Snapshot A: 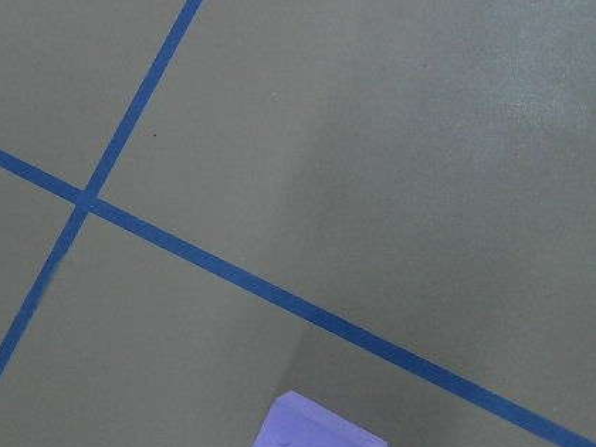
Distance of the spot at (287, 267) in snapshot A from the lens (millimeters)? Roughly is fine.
396mm.
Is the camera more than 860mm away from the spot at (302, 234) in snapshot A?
No.
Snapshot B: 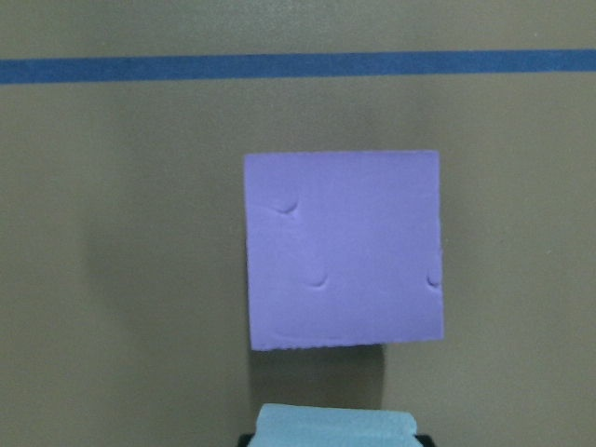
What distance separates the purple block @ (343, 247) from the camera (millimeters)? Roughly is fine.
134mm.
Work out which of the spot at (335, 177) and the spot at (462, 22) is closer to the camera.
The spot at (335, 177).
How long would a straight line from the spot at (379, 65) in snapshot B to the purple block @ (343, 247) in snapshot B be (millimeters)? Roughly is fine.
100mm.
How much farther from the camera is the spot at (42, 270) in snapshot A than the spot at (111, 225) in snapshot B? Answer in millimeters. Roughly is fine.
226mm.
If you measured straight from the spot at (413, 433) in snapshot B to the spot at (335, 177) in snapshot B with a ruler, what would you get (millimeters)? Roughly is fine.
89mm.
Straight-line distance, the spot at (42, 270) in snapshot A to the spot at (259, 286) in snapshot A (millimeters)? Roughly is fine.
140mm.
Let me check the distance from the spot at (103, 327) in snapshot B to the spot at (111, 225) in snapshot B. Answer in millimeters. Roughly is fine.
46mm.
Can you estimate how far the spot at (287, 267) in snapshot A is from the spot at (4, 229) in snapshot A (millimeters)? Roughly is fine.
188mm.
